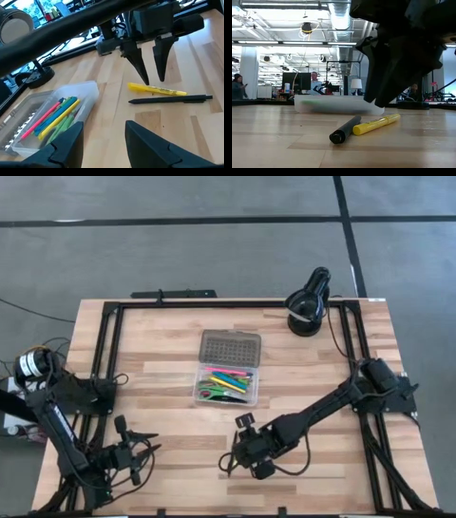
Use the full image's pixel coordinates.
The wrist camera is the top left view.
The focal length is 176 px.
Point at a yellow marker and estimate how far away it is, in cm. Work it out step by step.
Position in the image: (157, 90)
Edge pixels: (128, 85), (185, 95)
Size in pixels = √((185 − 128)² + (95 − 85)²) = 58 px
True size ≈ 12.4 cm
Distance = focal length × true size / size in pixels = 176 × 12.4 / 58 = 37.6 cm
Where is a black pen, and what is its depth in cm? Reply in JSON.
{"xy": [169, 100], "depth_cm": 31.7}
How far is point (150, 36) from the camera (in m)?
0.296
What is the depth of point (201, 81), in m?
0.327
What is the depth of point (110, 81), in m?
0.481
